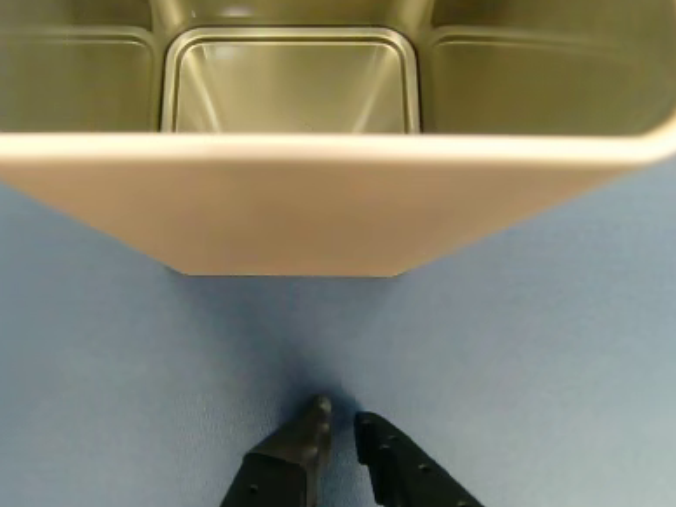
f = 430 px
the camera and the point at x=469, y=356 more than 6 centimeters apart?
Yes.
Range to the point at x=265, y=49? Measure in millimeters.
I'd estimate 132 millimeters.
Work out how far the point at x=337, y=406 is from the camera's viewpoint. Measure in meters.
The camera is 0.131 meters from the point at x=337, y=406.
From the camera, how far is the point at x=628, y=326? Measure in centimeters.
The point at x=628, y=326 sits about 14.6 centimeters away.
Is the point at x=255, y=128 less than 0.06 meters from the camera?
No.
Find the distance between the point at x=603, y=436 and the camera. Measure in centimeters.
I'd estimate 14.4 centimeters.
